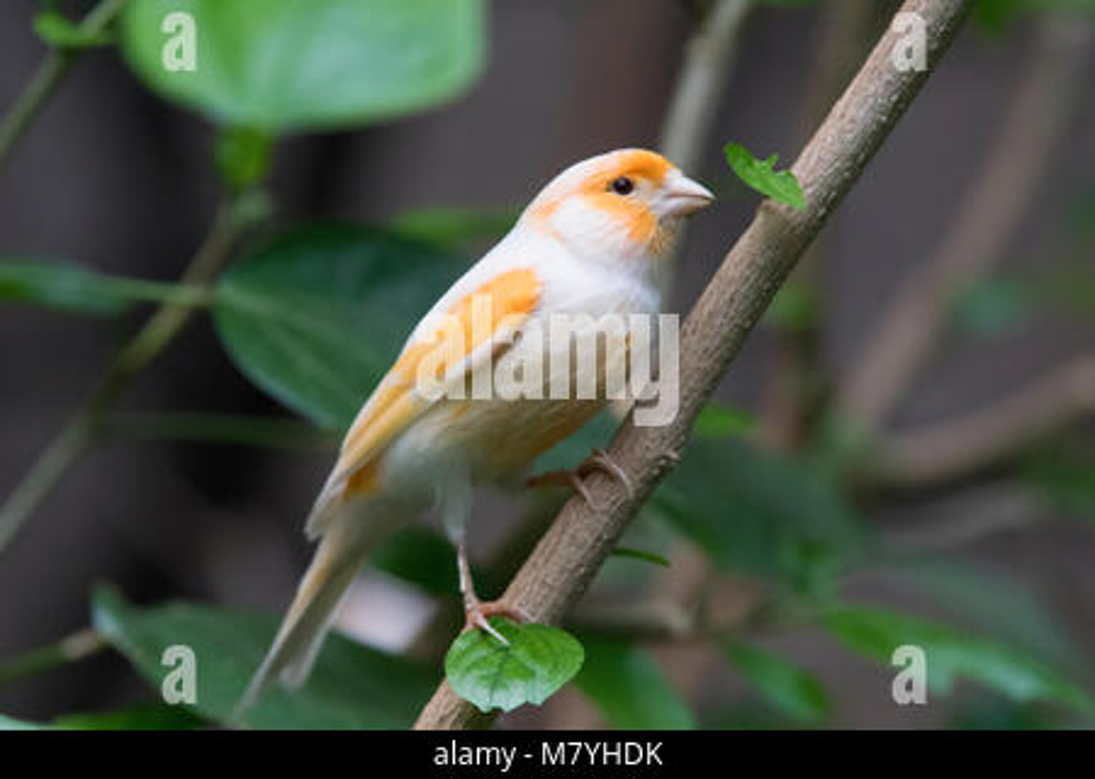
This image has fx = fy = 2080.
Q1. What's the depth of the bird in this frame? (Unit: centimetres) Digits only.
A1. 36.7

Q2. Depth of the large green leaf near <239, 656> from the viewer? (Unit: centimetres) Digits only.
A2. 44.0

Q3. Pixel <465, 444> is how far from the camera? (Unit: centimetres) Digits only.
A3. 36.8

